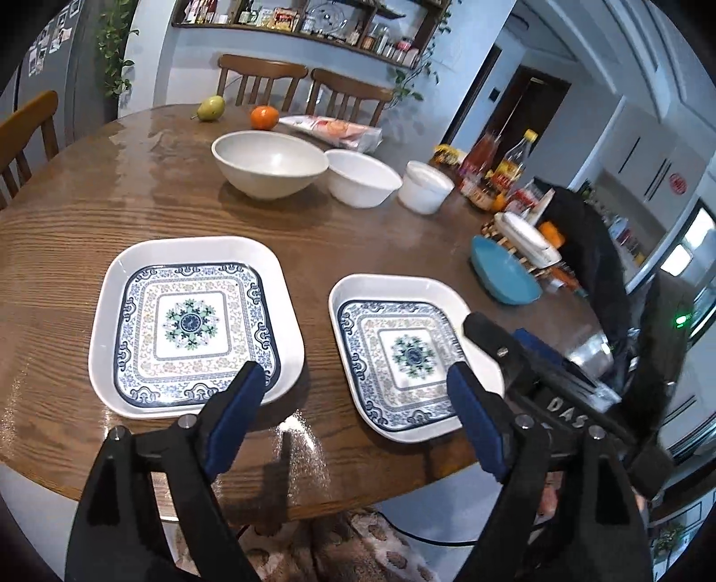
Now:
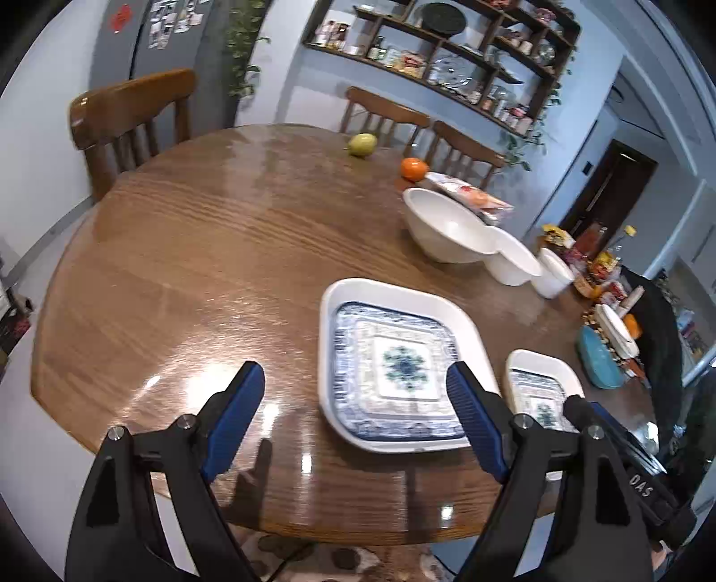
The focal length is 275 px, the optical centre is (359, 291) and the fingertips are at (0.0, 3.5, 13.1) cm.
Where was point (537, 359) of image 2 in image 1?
[393, 282]
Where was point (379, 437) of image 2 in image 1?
[155, 403]
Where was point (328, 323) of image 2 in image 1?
[115, 295]
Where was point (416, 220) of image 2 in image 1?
[219, 162]
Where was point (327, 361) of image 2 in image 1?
[103, 333]
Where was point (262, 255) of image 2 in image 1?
[83, 248]
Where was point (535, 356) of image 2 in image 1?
[388, 279]
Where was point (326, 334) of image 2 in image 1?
[103, 306]
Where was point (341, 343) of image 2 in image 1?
[128, 311]
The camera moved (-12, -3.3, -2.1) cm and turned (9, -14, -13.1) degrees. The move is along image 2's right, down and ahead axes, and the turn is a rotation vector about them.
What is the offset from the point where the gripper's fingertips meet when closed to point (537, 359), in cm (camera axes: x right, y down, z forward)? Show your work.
In image 1: (393, 282)
Lens distortion: too large to triangulate
Estimated depth: about 25.9 cm
Right of the camera: about 20.4 cm
Down from the camera: about 7.8 cm
From the fingertips = (right, down, depth) - fingertips = (20.4, 7.8, 25.9) - (0.0, 3.5, 13.1) = (20.4, 4.3, 12.8) cm
Between the fingers? no
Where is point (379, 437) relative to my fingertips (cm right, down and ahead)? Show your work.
In image 1: (155, 403)
Lens distortion: too large to triangulate
Estimated depth: about 16.2 cm
Right of the camera: about 1.3 cm
Down from the camera: about 9.6 cm
From the fingertips = (right, down, depth) - fingertips = (1.3, 9.6, 16.2) - (0.0, 3.5, 13.1) = (1.3, 6.1, 3.1) cm
Between the fingers? no
